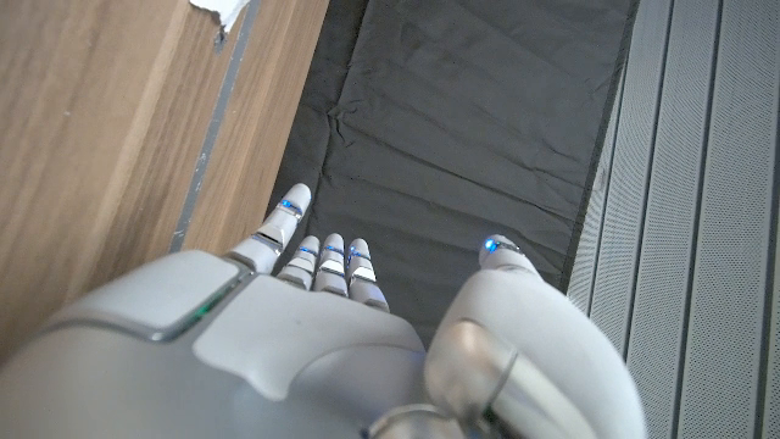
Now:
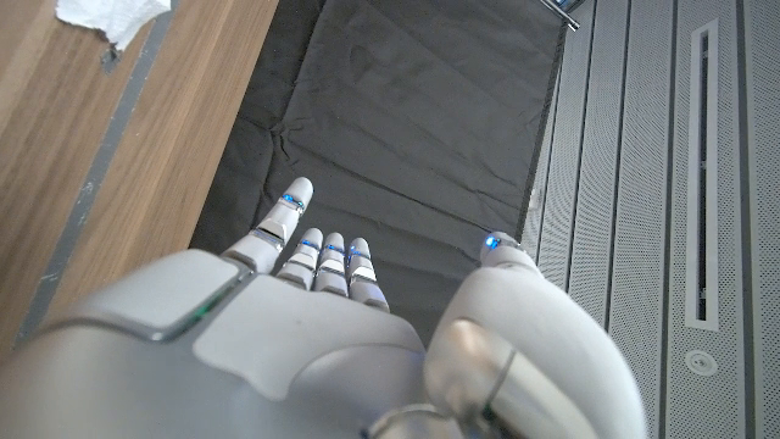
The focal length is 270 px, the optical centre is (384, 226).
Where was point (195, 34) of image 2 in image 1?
[274, 19]
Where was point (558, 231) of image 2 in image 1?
[627, 209]
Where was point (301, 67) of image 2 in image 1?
[354, 50]
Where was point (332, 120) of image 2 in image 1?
[383, 100]
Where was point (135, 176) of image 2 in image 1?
[231, 151]
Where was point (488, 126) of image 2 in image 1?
[547, 97]
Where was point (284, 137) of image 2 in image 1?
[339, 120]
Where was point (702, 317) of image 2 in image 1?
out of view
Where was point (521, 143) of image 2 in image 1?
[585, 114]
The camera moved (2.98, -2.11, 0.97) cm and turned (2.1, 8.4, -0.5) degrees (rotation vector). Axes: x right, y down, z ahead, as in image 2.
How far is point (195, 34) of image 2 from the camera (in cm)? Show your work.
Match in image 1: (274, 19)
Lens distortion: small, but non-square pixels can throw off triangulation
Depth by eye ~ 27.3 cm
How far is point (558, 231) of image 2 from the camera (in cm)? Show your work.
Match in image 1: (627, 209)
Lens distortion: small
With the camera's turn undone = (627, 209) rotated by (-2.1, -8.4, 0.5) degrees = (563, 222)
Shift in y = 222 - 231 = -9 px, too small to triangulate
Depth by eye ~ 147.2 cm
